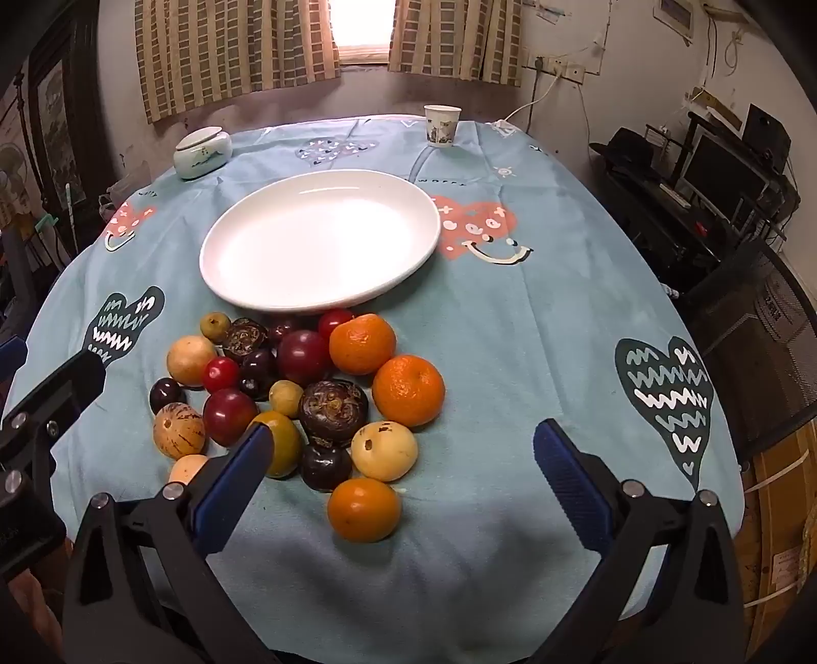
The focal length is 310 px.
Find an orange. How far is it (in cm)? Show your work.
Position in the image: (407, 388)
Opposite edges: (374, 378), (443, 401)
Size in pixels = √((443 - 374)² + (401 - 378)²) = 73 px
Physical size ≈ 4.5 cm
Distance = focal length · physical size / size in pixels = 310 · 4.5 / 73 = 19.1 cm
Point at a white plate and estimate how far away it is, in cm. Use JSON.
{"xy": [327, 238], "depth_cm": 32.6}
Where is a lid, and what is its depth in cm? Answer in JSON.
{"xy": [202, 135], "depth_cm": 44.8}
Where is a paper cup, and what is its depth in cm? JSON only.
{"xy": [440, 118], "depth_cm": 49.1}
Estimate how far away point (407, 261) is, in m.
0.292
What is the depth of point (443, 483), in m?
0.180
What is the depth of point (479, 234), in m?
0.348
